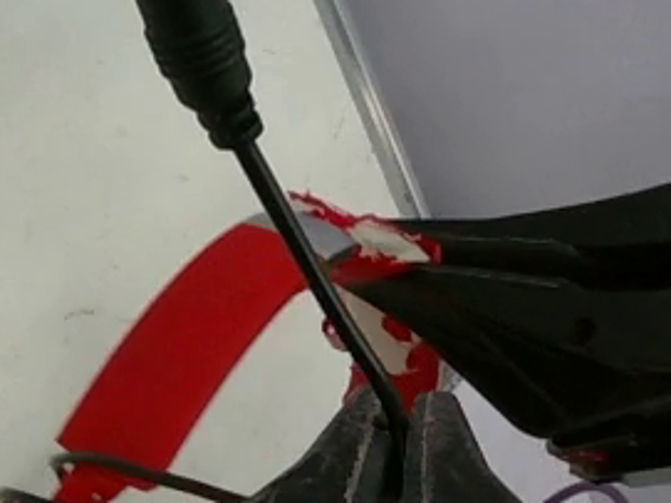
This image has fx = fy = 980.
At what distance from the camera does the surface at column 399, row 231 appear? Roughly is fine.
approximately 260 millimetres
How far from the camera would you say the surface at column 181, row 127 is? Roughly is fine.
approximately 489 millimetres
I'm trying to tell which is farther from the camera, the surface at column 533, row 87 or the surface at column 179, row 291.
the surface at column 533, row 87
How far does the surface at column 427, row 261 lie from the point of view of this shot? Roughly is fine.
approximately 263 millimetres
